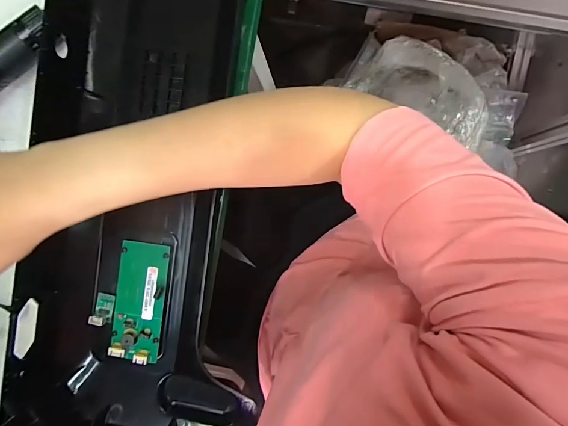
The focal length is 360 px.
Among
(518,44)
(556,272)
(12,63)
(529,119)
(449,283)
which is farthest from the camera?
(529,119)

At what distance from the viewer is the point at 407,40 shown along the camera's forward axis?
80.5cm

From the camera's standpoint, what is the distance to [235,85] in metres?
0.339

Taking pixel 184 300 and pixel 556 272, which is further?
pixel 184 300

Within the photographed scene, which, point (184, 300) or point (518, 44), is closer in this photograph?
point (184, 300)

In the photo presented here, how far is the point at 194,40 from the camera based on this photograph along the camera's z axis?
340mm

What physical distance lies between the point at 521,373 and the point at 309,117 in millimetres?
187

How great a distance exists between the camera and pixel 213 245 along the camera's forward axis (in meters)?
0.350

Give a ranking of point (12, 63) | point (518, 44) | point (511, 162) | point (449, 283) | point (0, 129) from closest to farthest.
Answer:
point (449, 283) → point (12, 63) → point (0, 129) → point (511, 162) → point (518, 44)

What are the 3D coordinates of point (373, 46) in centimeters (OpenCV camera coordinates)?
(21.0, -39.2, 85.1)

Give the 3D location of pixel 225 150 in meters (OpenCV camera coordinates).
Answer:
(-0.039, -0.042, 0.243)

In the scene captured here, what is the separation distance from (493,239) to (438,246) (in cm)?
2.6

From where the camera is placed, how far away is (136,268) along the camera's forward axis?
338 millimetres

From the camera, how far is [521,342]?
5.73 inches

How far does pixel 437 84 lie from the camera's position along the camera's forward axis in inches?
31.34

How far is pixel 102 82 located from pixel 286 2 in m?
0.779

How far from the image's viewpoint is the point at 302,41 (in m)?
1.023

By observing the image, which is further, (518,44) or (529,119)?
(529,119)

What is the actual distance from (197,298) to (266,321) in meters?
0.174

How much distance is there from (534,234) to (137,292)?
1.021ft

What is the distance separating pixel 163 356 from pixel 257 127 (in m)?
0.239

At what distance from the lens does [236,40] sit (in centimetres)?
33.6

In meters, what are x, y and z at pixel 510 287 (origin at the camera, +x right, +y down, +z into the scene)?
(0.097, 0.032, 0.155)
